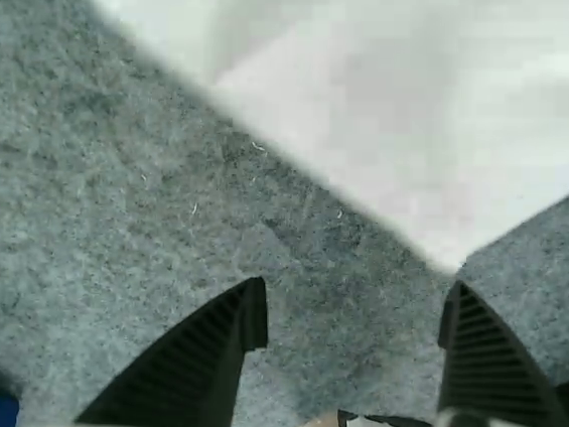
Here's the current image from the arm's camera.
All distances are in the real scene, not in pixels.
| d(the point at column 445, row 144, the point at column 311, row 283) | 81 mm |
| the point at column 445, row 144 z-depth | 169 mm |
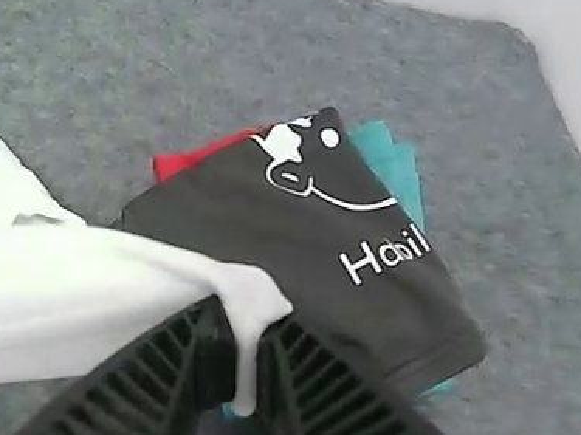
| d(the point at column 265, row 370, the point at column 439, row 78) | 524 mm |
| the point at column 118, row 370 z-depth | 108 mm |
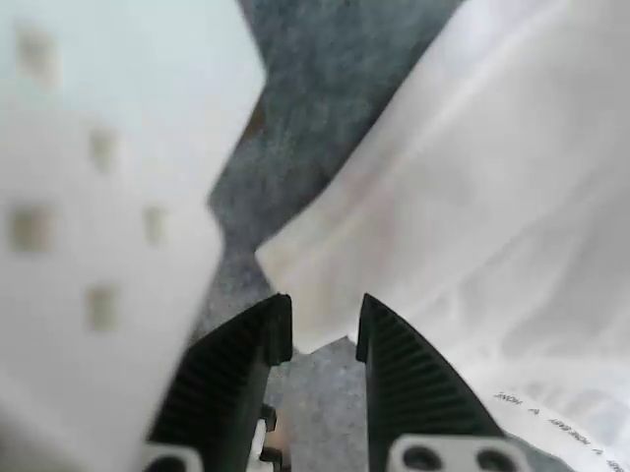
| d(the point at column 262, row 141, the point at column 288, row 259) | 48 mm |
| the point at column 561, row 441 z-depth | 231 mm |
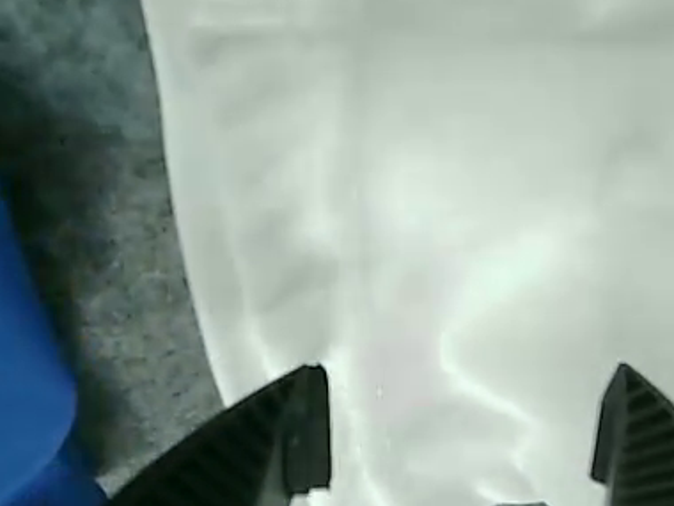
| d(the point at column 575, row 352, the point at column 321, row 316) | 54 mm |
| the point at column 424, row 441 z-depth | 172 mm |
